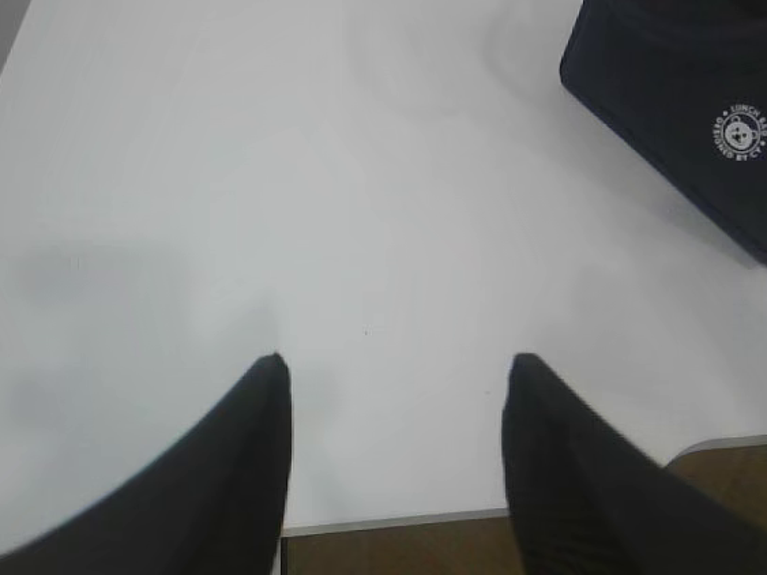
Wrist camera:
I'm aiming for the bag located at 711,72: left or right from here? right
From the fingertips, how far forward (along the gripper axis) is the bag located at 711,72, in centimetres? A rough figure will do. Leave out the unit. 29
